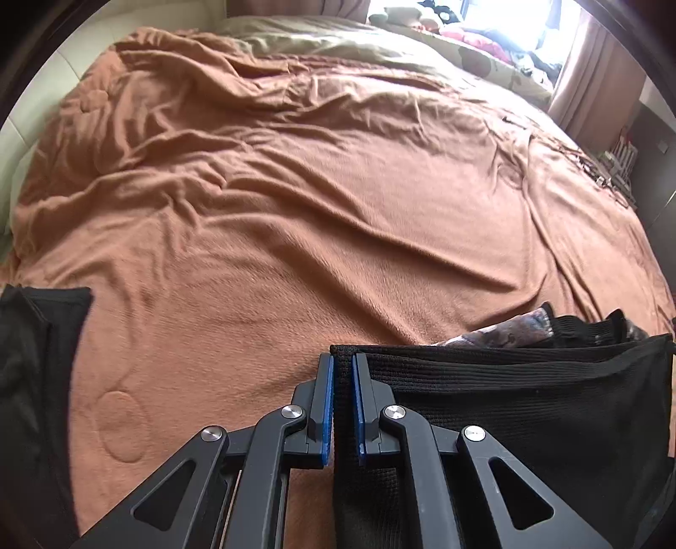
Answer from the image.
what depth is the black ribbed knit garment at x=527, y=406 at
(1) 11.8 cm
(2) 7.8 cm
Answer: (1)
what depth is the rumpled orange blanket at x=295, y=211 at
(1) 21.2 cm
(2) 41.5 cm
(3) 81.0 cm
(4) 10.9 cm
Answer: (1)
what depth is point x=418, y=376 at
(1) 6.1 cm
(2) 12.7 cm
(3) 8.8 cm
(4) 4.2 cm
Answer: (2)
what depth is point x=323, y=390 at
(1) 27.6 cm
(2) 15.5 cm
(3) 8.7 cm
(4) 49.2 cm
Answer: (3)
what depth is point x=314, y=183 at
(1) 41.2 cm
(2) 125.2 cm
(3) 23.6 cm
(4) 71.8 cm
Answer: (3)
